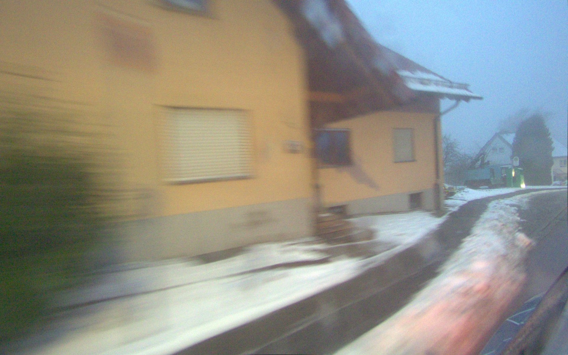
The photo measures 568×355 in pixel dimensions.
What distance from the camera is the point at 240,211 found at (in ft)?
17.8

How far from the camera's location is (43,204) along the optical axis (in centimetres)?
213

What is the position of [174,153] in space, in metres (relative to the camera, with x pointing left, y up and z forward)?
(1.78, 0.32, 4.91)

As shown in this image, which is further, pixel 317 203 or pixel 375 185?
pixel 375 185

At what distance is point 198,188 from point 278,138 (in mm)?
1804

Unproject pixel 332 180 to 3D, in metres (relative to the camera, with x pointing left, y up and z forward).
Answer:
(-1.69, -0.20, 9.56)

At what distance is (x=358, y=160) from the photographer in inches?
398

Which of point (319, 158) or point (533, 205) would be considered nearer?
point (319, 158)

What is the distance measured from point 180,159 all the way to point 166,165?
0.24 meters

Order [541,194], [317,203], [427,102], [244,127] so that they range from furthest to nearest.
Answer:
1. [541,194]
2. [427,102]
3. [317,203]
4. [244,127]

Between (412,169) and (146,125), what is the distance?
9927 millimetres

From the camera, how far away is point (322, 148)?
947cm

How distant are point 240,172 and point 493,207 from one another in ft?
41.8

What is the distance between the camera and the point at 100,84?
4371 mm

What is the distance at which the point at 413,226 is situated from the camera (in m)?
7.86

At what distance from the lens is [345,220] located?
8.87m

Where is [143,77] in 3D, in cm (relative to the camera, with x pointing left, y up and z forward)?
(121, 82, 260)

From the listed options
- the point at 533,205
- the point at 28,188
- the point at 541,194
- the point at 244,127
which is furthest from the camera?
the point at 541,194

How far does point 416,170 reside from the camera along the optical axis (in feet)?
37.8

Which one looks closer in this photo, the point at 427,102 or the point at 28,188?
the point at 28,188

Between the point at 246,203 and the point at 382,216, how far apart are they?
5.73 m

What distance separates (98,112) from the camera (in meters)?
4.35

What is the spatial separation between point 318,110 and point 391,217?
3969 millimetres
